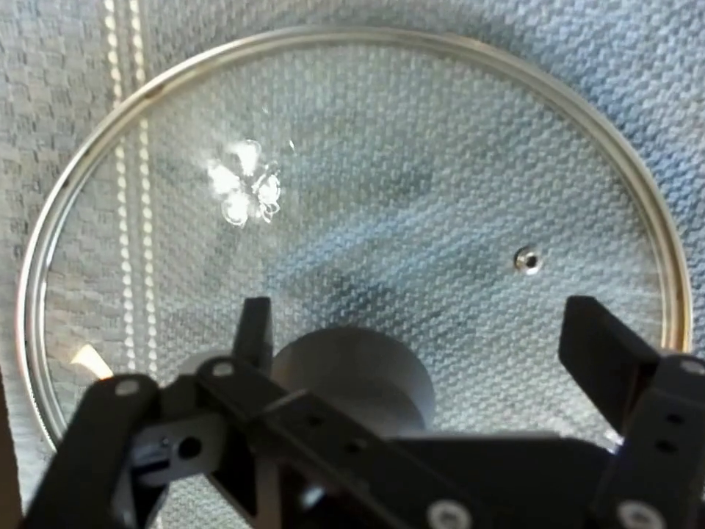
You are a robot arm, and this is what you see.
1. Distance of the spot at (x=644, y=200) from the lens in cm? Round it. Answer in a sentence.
The camera is 20 cm from the spot at (x=644, y=200).
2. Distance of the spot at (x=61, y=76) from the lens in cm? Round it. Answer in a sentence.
The camera is 18 cm from the spot at (x=61, y=76).
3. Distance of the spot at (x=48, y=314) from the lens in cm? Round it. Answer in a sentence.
The camera is 21 cm from the spot at (x=48, y=314).
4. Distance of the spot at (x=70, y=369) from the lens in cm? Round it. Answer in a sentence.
The camera is 22 cm from the spot at (x=70, y=369).
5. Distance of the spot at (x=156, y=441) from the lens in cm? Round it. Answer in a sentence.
The camera is 11 cm from the spot at (x=156, y=441).
